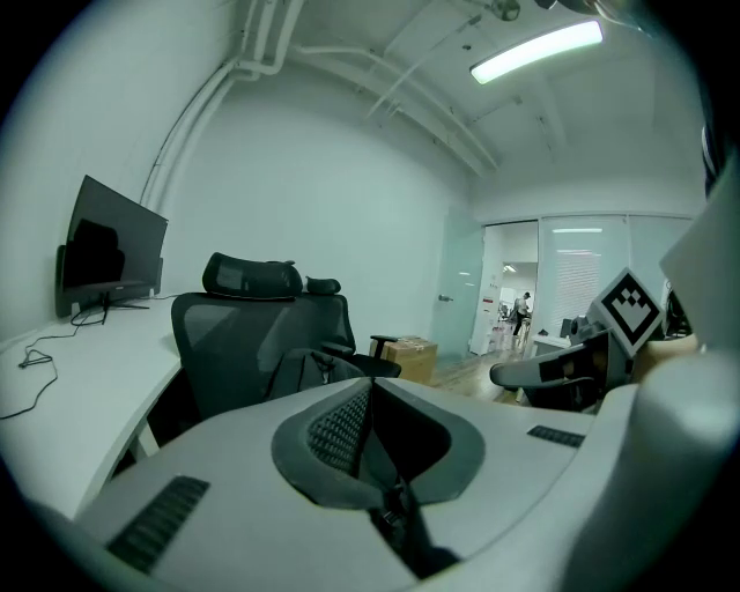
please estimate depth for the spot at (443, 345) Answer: ~2.62 m.
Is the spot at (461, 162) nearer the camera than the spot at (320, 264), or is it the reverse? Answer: The spot at (320, 264).
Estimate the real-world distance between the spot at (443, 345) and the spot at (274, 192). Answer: ~2.94 m.
